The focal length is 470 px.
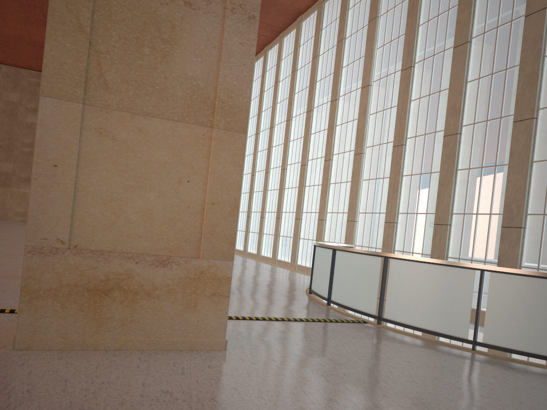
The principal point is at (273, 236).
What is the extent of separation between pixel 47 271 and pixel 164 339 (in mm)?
1968

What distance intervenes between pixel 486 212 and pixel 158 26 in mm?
13415

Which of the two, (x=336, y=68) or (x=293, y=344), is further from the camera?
(x=336, y=68)

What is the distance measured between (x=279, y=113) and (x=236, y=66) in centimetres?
2904

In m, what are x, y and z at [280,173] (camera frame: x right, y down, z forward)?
(0.52, -4.52, 34.07)

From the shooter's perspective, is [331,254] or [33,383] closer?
[33,383]

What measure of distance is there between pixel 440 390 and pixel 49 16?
7558 mm

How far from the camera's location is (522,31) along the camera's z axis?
52.2 feet

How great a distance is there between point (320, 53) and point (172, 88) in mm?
25295

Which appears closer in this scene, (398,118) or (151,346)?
(151,346)

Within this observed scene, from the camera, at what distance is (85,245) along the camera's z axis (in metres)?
6.84

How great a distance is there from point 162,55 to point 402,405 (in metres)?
5.97

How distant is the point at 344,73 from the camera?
2703 centimetres

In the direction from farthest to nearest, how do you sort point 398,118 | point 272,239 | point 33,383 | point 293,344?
point 272,239, point 398,118, point 293,344, point 33,383

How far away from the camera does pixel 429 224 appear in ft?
63.1

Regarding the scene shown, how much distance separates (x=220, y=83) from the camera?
7.43m

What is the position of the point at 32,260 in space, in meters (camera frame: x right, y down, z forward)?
(-3.34, 0.34, 6.56)

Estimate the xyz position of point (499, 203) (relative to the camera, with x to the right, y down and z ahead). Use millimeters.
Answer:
(7693, -1120, 16114)

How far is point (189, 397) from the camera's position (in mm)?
5430

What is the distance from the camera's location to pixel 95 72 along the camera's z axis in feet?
22.2

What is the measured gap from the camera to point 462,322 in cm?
981

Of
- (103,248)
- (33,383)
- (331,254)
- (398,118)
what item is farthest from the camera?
(398,118)

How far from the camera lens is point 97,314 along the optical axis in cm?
692
